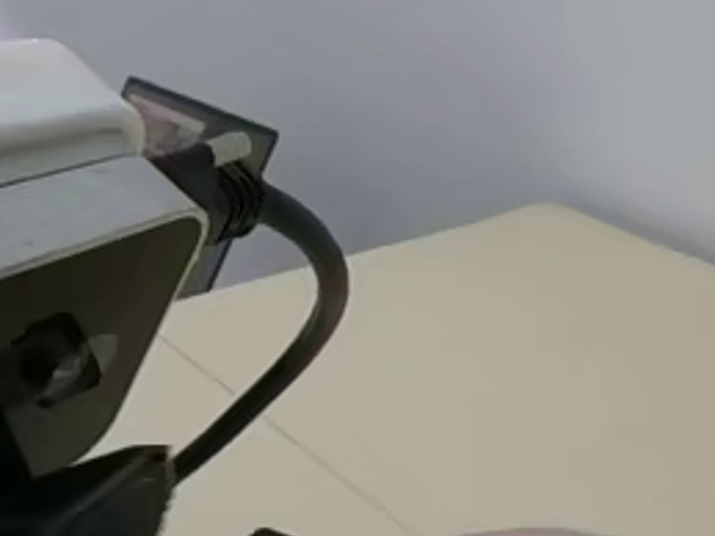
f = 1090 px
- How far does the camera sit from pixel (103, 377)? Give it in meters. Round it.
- 0.13 m.
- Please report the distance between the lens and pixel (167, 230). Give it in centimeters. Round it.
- 12 cm.
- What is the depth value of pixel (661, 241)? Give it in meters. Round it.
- 0.85 m.
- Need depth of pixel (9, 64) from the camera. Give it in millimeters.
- 121 mm.
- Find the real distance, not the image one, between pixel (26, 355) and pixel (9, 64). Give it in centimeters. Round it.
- 3 cm.
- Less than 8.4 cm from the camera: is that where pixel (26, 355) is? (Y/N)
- N.
